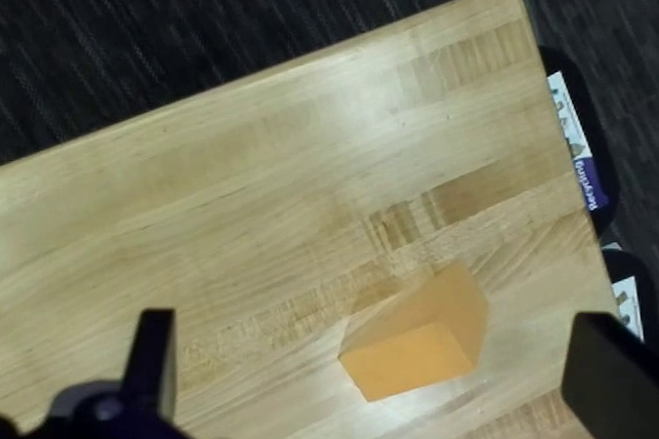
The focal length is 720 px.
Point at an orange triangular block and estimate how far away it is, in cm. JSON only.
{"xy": [412, 349], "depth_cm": 42.9}
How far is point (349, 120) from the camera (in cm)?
44.8
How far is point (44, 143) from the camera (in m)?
1.312
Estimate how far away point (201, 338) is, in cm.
43.3
